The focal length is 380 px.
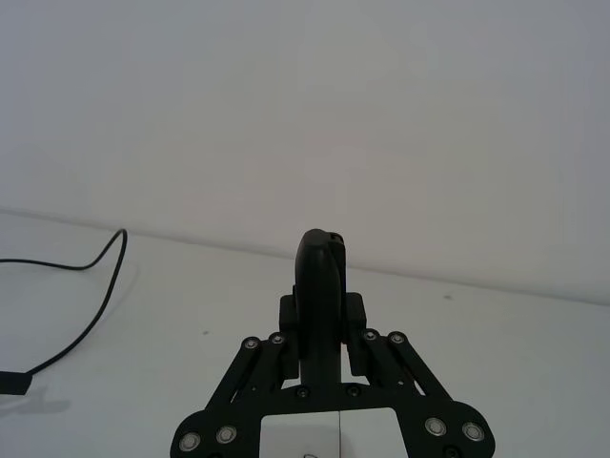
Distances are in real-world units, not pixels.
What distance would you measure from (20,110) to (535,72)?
0.685m

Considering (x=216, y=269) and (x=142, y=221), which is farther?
(x=142, y=221)

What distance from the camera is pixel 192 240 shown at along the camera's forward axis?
55.5 cm

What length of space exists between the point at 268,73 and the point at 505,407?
40.7cm

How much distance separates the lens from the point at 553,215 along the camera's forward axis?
0.406 metres

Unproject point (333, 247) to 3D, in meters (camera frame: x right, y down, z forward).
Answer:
(0.011, 0.007, 0.151)

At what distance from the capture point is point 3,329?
33.5 cm

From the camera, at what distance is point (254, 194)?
506mm

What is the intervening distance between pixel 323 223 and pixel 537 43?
0.294m

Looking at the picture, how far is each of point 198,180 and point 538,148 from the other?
414 millimetres

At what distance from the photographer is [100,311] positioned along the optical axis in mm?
352

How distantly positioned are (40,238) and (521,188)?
0.622m

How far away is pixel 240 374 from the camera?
0.131 metres

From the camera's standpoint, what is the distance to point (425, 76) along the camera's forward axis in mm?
388

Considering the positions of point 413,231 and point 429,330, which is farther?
point 413,231

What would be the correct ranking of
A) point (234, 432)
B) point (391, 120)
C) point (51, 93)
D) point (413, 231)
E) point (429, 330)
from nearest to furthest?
point (234, 432), point (429, 330), point (391, 120), point (413, 231), point (51, 93)

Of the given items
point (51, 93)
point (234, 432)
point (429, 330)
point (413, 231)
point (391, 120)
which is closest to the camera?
point (234, 432)

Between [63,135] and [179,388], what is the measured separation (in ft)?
1.516

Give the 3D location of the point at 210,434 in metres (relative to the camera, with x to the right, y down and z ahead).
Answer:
(-0.026, 0.055, 0.100)

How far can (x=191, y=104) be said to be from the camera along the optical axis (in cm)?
47.8

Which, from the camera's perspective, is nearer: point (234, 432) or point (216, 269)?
point (234, 432)

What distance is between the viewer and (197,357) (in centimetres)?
31.8

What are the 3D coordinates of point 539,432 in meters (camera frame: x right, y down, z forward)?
(0.175, 0.153, 0.278)
